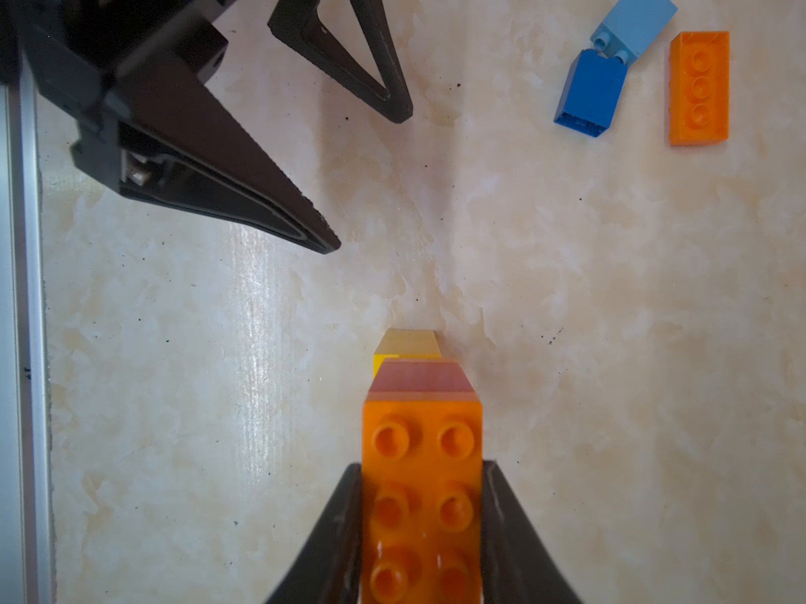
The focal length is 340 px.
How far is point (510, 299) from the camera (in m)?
0.233
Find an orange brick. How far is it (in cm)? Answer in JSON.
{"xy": [698, 49], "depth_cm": 21.8}
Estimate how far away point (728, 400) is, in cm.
23.8
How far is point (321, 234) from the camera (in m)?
0.135
